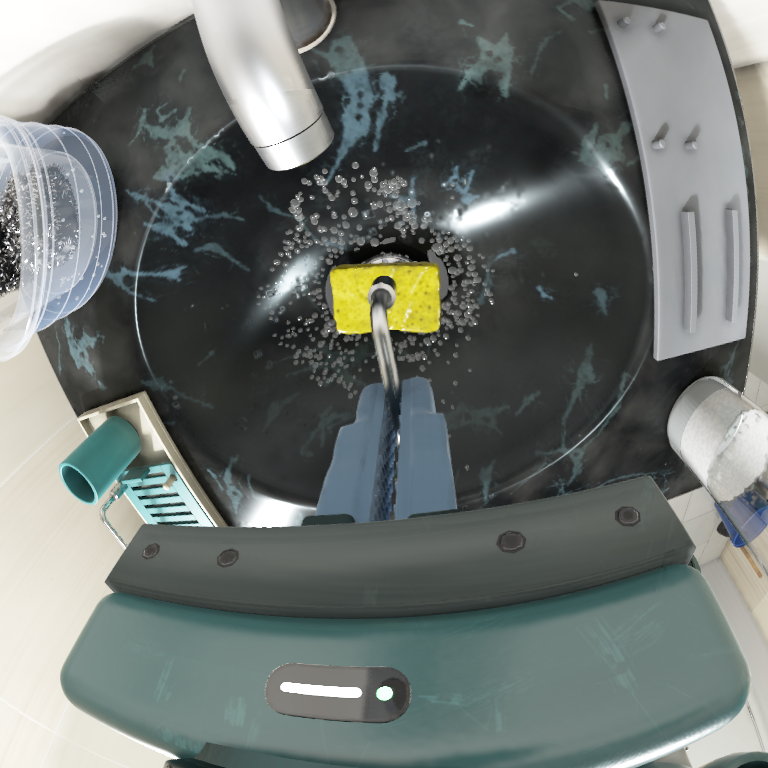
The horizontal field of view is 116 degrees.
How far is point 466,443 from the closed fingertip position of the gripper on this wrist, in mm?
165

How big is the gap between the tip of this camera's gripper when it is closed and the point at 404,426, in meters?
0.036

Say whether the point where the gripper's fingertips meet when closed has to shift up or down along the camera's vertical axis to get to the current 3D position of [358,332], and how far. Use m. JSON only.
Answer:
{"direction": "up", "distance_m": 0.048}

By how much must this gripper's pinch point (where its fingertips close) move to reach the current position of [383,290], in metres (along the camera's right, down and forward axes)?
(-0.006, -0.044, -0.008)

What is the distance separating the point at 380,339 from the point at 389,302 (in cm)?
2.7

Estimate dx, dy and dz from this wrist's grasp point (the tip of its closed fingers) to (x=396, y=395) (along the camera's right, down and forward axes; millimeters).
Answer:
(-2, -3, -17)

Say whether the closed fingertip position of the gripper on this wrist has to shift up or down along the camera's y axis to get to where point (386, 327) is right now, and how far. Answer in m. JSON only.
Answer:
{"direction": "up", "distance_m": 0.026}

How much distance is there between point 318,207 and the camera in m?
0.266

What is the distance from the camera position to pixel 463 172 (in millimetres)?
237

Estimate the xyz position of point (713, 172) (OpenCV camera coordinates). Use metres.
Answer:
(0.211, -0.136, 0.151)

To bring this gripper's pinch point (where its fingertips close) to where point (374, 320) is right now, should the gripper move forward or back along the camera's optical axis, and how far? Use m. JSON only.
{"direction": "back", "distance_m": 0.027}

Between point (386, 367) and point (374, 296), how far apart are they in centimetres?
2.9

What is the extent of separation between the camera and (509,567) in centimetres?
5.0

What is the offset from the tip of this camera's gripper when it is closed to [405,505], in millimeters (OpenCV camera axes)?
(-1, 21, -67)

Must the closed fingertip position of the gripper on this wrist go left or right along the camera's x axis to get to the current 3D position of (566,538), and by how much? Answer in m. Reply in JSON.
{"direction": "right", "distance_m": 0.023}

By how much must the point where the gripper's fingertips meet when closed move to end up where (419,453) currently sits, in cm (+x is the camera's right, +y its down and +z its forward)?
(0.3, 1.1, -5.1)

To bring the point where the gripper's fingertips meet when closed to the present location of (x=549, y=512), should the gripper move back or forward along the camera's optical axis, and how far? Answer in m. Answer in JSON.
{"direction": "back", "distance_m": 0.095}

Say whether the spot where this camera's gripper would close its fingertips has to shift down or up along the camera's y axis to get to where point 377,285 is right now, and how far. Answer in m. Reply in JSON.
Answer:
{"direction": "up", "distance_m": 0.046}

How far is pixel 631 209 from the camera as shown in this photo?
0.183 metres
